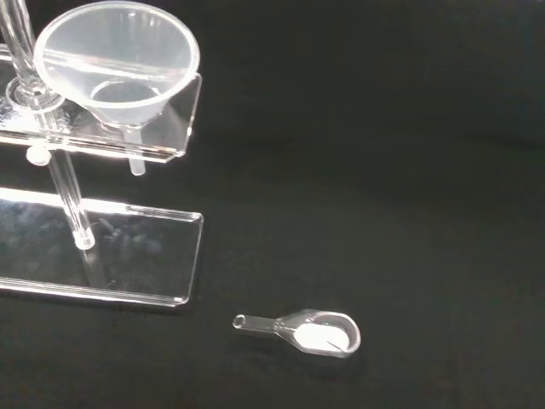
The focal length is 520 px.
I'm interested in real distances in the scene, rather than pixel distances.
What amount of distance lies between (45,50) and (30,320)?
0.234 m

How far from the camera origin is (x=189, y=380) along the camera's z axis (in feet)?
1.362

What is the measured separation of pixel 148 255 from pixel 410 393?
0.838 ft

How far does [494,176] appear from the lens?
1.934 feet

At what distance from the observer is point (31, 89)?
32.2cm

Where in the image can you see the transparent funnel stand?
(111, 256)

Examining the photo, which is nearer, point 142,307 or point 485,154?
point 142,307

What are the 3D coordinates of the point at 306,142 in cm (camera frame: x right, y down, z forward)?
(3.6, -7.1, 58.7)

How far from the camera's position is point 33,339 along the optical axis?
16.52 inches

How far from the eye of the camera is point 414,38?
2.398 ft

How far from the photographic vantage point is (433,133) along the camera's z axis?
24.41 inches

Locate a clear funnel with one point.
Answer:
(115, 60)

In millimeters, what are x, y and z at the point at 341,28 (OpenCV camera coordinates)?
(93, -246, 726)

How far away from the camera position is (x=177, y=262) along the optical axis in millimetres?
474

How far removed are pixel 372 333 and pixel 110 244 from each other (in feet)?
0.816

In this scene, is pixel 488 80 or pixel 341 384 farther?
pixel 488 80

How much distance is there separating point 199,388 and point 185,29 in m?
0.268

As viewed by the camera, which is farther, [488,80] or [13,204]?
[488,80]

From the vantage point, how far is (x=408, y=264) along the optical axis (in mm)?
506
